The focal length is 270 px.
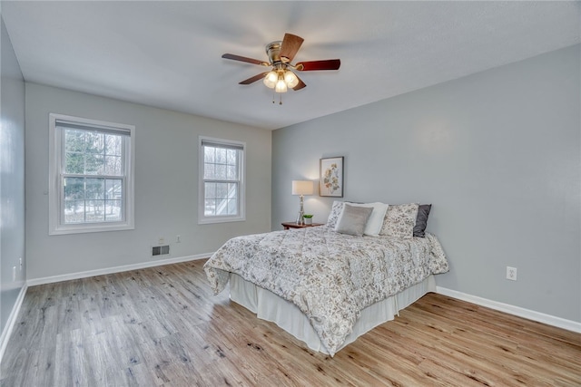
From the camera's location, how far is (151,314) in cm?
262

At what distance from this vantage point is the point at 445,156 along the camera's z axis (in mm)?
3180

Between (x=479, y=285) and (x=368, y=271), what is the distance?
60.5 inches

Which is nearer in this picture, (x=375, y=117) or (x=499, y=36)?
(x=499, y=36)

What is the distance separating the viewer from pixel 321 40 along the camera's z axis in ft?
7.52

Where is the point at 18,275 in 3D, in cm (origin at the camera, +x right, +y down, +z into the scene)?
(-279, 84, 278)

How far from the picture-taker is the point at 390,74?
9.73 ft

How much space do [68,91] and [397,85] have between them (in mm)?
4187

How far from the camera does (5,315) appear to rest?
2172 mm

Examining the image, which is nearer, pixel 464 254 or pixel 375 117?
pixel 464 254

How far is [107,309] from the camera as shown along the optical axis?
2.72 metres

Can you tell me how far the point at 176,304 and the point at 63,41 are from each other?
267cm

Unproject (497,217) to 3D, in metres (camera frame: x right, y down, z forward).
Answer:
(2.13, 0.24, 2.79)

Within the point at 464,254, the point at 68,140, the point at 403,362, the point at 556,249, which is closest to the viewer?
the point at 403,362

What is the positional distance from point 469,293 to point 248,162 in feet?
13.3

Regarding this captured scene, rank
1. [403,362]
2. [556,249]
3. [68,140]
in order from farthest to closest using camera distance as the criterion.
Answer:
1. [68,140]
2. [556,249]
3. [403,362]

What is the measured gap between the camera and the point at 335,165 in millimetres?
4395

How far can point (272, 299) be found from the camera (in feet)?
8.11

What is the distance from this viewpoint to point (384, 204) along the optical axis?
348cm

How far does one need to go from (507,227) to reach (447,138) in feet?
3.72

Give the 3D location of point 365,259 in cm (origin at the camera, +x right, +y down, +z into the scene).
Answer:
(64, 57, 234)

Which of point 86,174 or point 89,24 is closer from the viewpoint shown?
point 89,24

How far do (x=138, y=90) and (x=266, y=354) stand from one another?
3.42m
